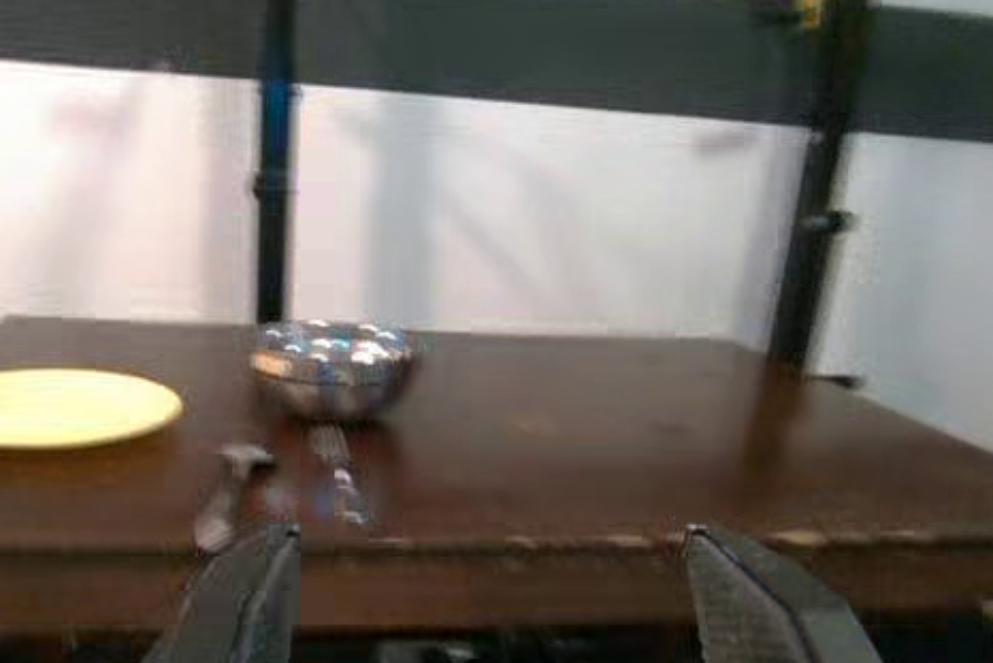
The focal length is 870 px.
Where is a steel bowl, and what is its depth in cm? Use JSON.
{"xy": [329, 369], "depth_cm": 71.3}
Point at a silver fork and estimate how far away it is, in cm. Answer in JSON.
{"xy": [324, 438], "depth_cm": 67.8}
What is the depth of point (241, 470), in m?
0.596
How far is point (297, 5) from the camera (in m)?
0.978
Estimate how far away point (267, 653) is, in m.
0.087
